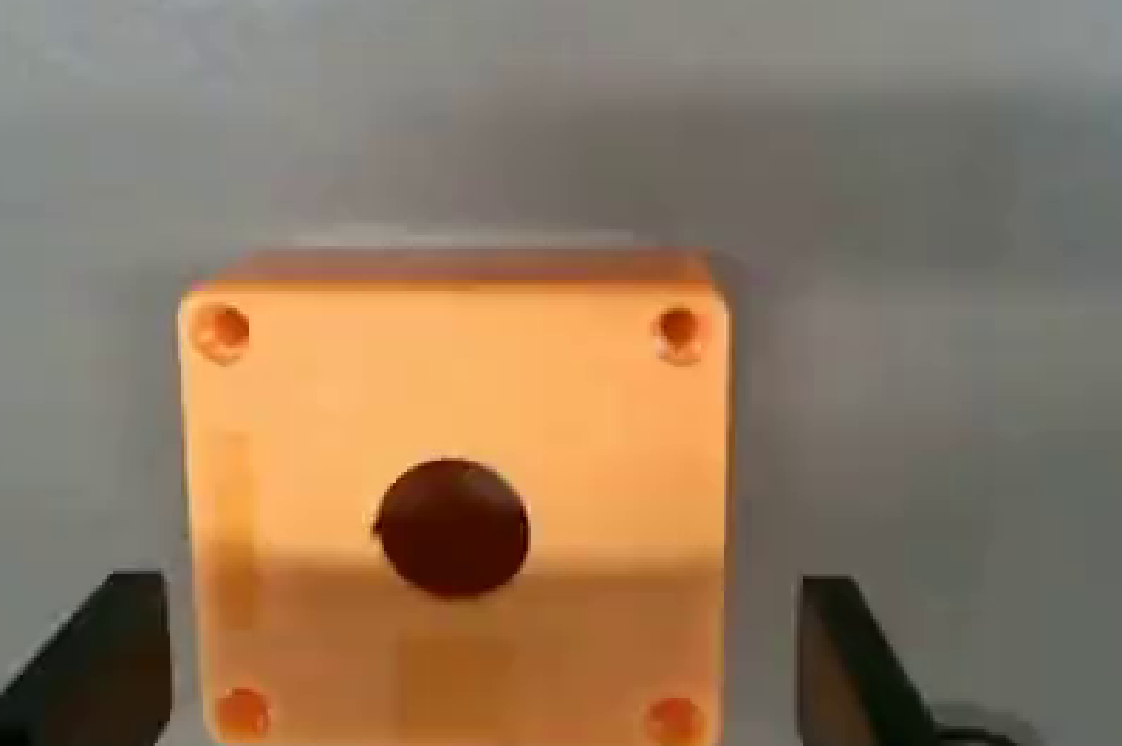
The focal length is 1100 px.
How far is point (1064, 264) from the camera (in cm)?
18.0
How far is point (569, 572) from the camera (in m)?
0.156
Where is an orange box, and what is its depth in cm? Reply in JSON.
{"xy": [459, 450], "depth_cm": 15.3}
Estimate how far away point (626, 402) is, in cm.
15.2
